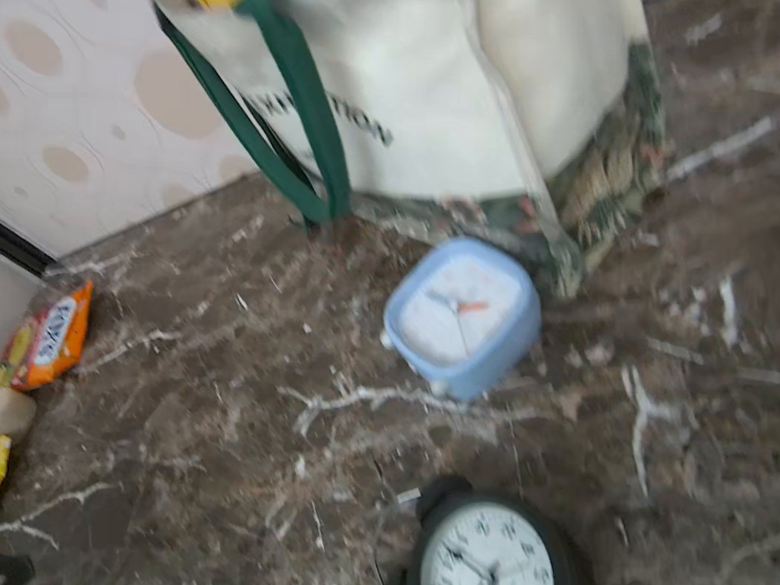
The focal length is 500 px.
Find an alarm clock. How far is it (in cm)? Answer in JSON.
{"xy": [465, 310], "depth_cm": 33.0}
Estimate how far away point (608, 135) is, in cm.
28.5
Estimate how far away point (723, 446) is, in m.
0.25
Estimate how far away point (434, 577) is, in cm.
25.1
